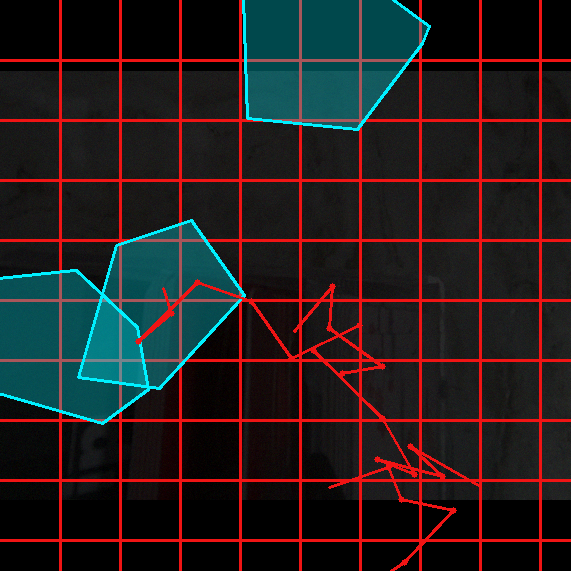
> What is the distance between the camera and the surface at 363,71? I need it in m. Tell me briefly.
Maybe 0.157 meters.
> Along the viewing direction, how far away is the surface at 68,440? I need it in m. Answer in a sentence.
The camera is 0.091 meters from the surface at 68,440.
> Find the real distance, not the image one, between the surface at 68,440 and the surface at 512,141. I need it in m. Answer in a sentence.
It comes to 0.165 meters.
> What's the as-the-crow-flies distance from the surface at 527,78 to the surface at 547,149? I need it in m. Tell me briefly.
Estimated: 0.027 meters.
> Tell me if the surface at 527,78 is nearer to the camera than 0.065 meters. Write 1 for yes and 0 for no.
0
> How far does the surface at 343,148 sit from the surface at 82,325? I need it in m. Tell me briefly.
0.106 meters
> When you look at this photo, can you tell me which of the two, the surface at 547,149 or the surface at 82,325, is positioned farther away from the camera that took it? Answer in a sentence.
The surface at 547,149 is further away.
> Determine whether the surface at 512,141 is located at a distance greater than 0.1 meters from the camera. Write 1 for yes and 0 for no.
1
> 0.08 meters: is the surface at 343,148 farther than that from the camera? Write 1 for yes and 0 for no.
1
